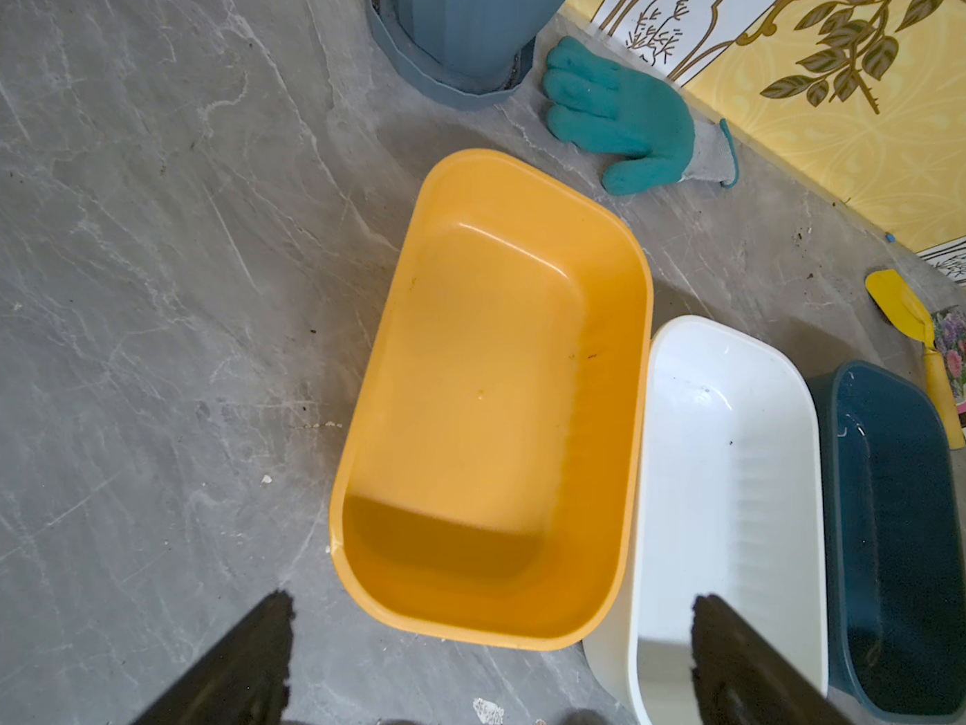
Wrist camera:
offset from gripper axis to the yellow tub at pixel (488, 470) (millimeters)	right 2, down 108
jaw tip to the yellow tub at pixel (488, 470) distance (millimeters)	206
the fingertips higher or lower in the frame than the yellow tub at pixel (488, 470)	lower
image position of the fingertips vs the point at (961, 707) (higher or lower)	higher
